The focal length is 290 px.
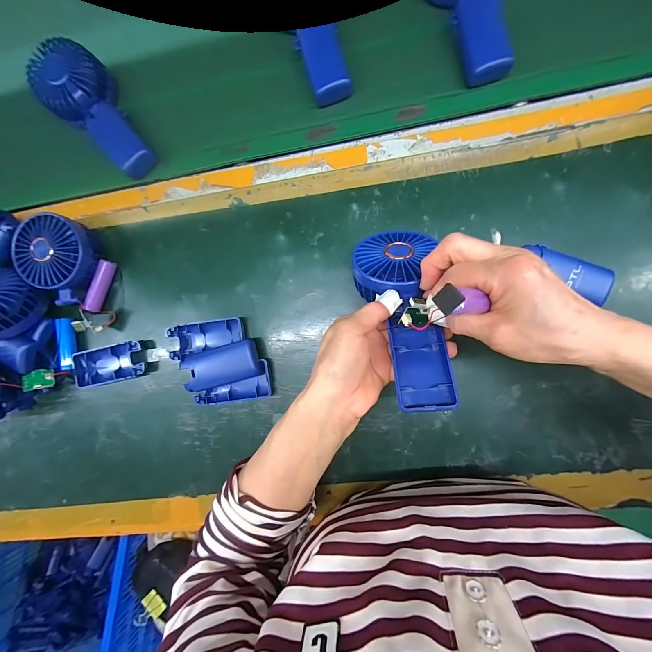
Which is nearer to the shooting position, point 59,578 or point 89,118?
point 89,118

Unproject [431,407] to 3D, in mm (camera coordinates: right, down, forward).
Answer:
(78, 60, 214)

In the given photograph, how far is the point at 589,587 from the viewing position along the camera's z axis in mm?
171

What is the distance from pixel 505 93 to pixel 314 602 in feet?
2.083

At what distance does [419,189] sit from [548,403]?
0.882 ft

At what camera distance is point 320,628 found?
175 mm

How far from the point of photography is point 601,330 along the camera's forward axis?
0.563 feet

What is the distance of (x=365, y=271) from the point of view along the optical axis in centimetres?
26.1

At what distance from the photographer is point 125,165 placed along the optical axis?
349 millimetres

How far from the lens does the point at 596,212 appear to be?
0.999 ft

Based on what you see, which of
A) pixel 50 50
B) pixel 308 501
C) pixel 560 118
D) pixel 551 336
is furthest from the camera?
pixel 50 50

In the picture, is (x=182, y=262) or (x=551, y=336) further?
(x=182, y=262)

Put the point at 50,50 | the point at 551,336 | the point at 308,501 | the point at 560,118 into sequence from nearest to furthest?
the point at 551,336, the point at 308,501, the point at 560,118, the point at 50,50

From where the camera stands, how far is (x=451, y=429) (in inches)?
12.44

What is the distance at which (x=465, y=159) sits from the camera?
0.319 m

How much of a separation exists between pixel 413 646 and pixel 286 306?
28.4cm

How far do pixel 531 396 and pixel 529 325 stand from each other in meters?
0.180

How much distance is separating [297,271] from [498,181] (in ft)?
0.796

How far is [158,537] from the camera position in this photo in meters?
0.597

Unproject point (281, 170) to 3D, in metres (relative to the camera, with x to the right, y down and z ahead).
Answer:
(-0.052, -0.183, 0.343)

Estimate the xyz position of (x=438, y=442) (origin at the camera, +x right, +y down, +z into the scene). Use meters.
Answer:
(0.123, 0.127, 0.317)

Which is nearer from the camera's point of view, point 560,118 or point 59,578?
point 560,118

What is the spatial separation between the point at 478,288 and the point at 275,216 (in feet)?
0.805
